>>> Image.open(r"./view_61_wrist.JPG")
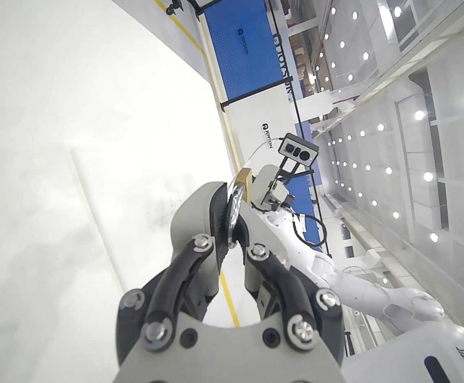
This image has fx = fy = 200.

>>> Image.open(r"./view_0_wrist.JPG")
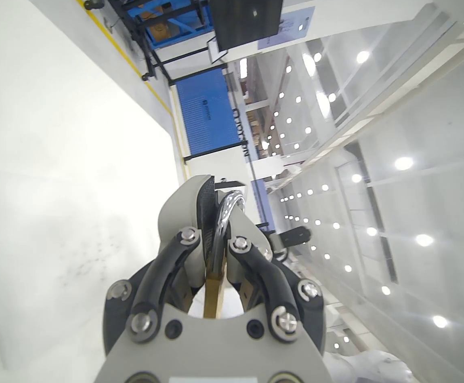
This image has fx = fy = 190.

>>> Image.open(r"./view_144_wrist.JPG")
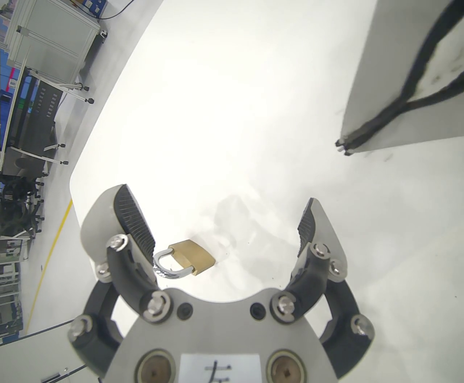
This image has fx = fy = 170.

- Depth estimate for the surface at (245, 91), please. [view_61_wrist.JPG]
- approx. 3.21 meters
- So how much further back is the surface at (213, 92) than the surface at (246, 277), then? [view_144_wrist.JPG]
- approx. 0.03 meters
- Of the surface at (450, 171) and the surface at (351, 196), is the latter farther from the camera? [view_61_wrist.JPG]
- yes
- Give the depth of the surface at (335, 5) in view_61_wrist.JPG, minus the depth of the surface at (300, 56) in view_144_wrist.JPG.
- 5.16 meters
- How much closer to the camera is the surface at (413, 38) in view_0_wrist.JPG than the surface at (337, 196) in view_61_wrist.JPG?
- 2.86 meters
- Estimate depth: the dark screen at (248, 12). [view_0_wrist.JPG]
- approx. 2.09 meters
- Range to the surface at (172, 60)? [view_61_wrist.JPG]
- approx. 0.51 meters
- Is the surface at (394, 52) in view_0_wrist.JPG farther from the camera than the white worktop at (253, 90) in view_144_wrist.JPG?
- yes
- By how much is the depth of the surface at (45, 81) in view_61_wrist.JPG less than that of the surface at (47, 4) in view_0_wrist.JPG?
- 0.83 meters
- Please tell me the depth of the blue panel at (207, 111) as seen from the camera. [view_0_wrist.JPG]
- approx. 3.45 meters
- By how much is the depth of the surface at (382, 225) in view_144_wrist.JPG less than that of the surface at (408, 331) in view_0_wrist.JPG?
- 6.15 meters
